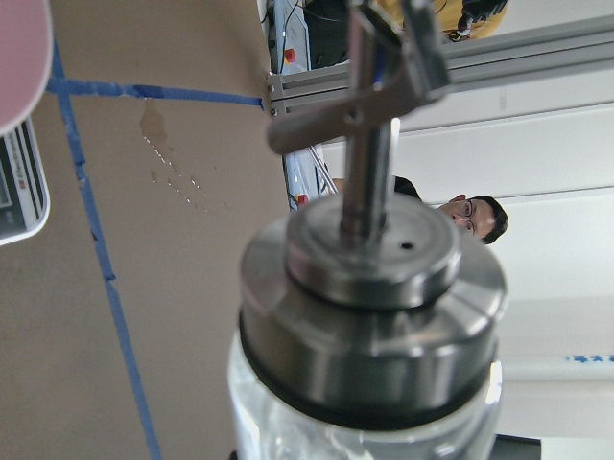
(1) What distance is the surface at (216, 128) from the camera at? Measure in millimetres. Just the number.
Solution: 479
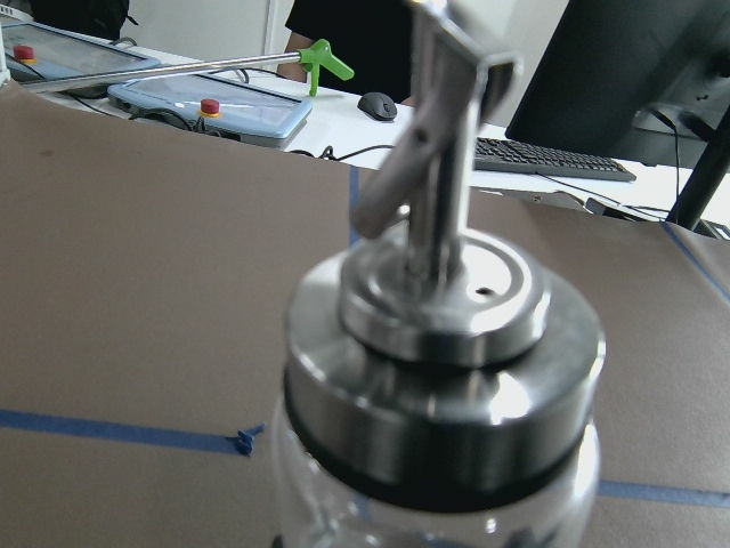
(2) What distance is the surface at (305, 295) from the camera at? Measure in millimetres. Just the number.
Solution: 179
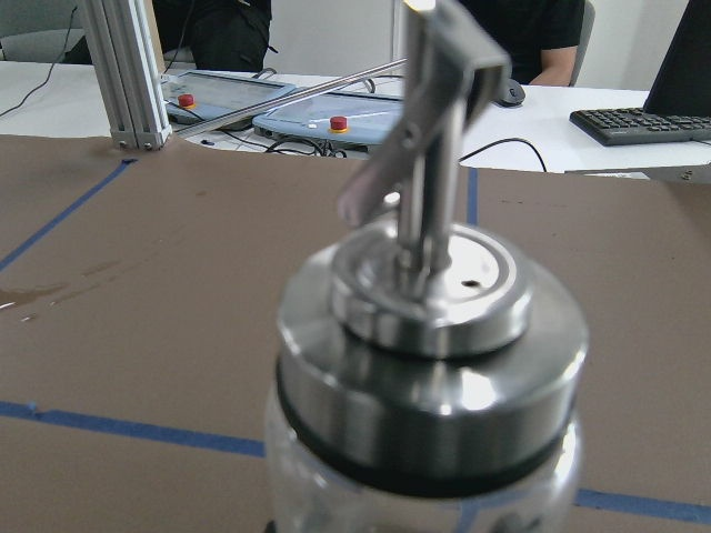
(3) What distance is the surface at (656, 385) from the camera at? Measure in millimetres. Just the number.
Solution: 333
